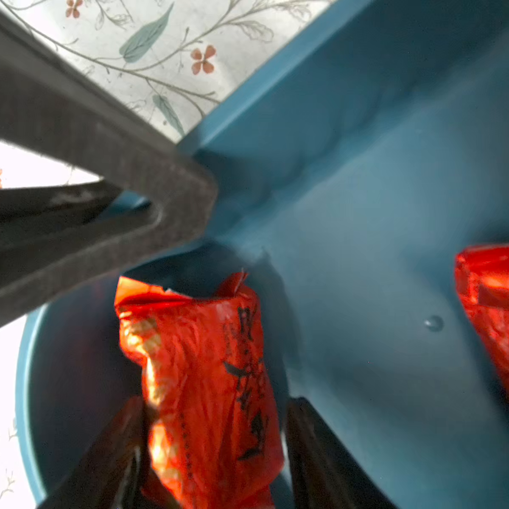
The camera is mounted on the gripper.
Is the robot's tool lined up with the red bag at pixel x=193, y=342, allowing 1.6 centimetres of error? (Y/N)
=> N
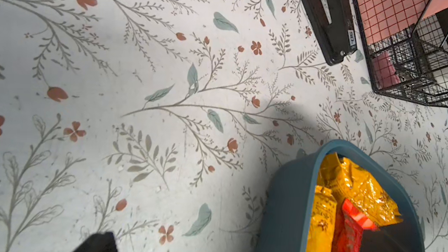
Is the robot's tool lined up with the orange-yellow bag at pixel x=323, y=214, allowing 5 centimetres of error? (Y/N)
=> N
